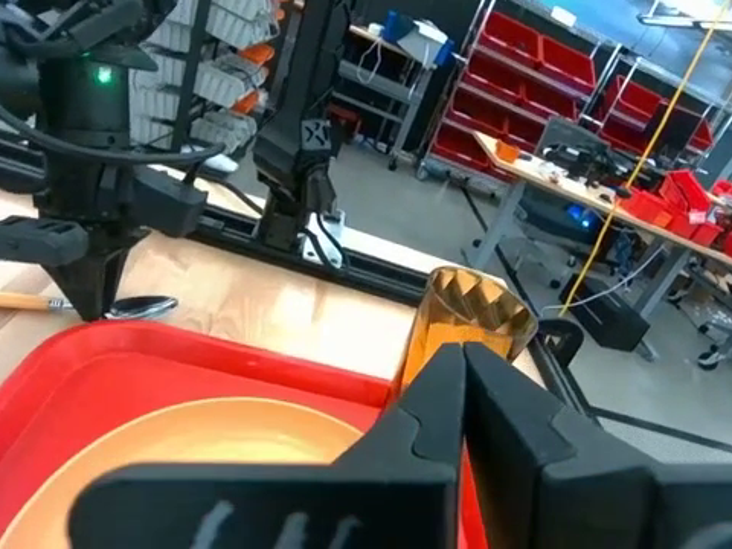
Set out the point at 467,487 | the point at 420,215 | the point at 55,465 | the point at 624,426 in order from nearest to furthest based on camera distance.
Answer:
1. the point at 55,465
2. the point at 467,487
3. the point at 624,426
4. the point at 420,215

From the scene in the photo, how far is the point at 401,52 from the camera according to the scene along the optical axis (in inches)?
148.01

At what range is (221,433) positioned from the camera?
1.116ft

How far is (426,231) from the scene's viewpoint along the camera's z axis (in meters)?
3.306

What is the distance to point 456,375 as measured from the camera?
8.3cm

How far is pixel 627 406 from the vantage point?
7.369 ft

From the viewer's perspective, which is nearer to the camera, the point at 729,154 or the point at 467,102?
the point at 467,102

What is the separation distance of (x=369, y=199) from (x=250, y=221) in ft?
9.362

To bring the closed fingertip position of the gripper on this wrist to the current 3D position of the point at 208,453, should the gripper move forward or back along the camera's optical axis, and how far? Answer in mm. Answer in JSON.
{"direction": "forward", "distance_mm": 223}

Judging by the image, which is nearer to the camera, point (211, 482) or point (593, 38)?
point (211, 482)

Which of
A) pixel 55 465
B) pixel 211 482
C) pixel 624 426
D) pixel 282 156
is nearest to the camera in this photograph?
pixel 211 482

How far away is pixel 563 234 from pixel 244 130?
2.122 metres

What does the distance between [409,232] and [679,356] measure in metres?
1.922

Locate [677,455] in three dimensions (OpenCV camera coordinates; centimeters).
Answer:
(138.5, 80.5, 204.8)

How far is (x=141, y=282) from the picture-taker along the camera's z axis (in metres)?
0.490

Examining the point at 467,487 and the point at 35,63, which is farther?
the point at 467,487

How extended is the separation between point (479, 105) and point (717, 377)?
2.626 m

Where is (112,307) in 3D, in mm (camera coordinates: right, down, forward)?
(-215, 28, 439)

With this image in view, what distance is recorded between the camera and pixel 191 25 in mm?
2285

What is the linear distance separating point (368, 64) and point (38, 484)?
13.224 ft

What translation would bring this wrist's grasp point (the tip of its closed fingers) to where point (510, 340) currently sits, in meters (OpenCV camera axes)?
(0.077, 0.026, 0.217)

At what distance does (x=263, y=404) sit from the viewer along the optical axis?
0.360 m

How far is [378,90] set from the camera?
3.980 m

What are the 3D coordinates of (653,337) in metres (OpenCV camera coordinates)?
(1.918, 0.423, 3.102)

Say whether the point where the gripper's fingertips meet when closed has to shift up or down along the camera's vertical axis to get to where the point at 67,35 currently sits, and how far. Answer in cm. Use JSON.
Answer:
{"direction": "up", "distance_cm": 16.4}

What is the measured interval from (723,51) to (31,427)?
593.2 cm

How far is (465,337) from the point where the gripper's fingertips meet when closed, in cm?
22.7
